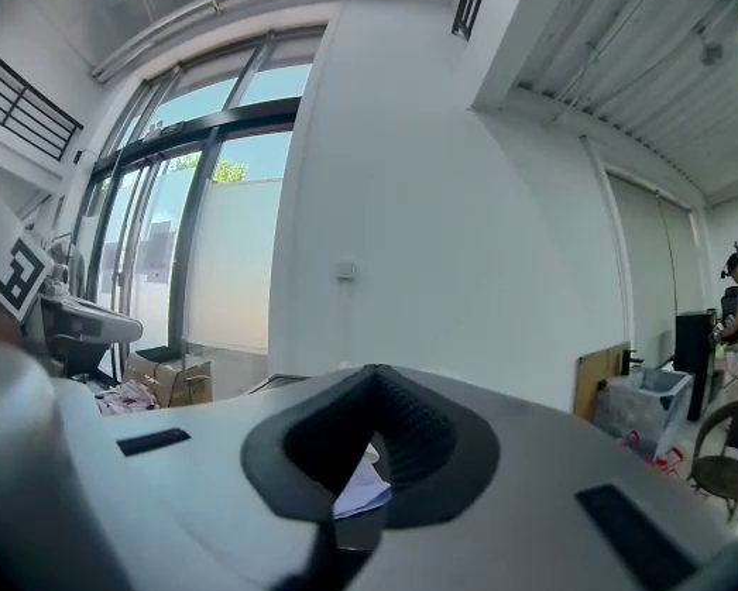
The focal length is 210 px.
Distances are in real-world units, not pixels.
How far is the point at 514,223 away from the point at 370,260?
0.866 m

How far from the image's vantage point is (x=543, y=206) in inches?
40.77

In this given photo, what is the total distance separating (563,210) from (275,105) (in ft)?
7.981

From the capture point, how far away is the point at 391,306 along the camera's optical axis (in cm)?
102.3

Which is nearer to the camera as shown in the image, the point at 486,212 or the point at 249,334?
the point at 486,212

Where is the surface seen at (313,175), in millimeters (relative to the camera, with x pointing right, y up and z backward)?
(-313, 658, -1045)

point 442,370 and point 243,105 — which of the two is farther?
point 243,105

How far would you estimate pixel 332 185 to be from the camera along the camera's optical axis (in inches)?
41.02

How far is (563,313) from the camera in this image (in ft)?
3.328

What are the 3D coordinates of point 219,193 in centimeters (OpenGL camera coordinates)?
(-125.8, 80.3, -143.7)

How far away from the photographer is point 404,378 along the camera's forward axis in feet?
0.327

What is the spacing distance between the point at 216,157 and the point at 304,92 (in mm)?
1033

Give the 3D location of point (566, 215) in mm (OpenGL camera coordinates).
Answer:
(1332, 497, -1037)

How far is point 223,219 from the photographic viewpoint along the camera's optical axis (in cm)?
142.4

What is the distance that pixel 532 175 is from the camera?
104.0cm

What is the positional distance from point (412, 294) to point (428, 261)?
0.598 ft

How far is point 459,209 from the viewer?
1034 millimetres

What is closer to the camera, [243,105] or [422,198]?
[422,198]

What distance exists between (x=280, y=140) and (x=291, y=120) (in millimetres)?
196

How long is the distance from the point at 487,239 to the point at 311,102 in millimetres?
1452

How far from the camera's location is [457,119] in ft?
3.440
